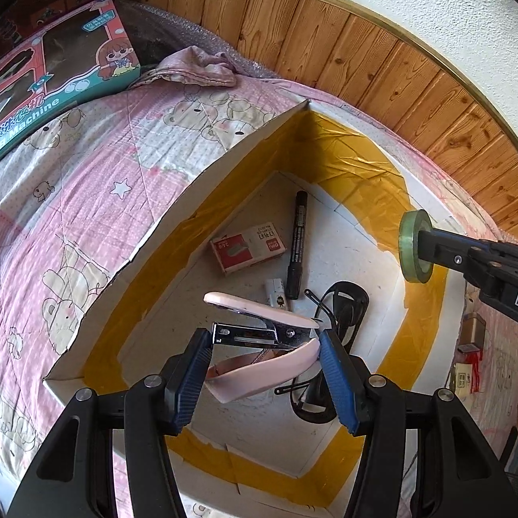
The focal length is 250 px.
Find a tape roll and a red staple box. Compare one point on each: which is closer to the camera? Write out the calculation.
Tape roll: at (412, 247), depth ≈ 12.0 cm
Red staple box: at (247, 248), depth ≈ 24.3 cm
Compare the depths: 12.0 < 24.3
Closer to the camera: tape roll
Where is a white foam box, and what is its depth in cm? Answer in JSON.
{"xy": [189, 193], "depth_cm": 14.0}
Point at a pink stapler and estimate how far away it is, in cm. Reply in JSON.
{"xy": [265, 311], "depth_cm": 11.2}
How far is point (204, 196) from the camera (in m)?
0.165
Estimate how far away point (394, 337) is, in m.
0.239
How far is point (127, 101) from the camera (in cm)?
27.0
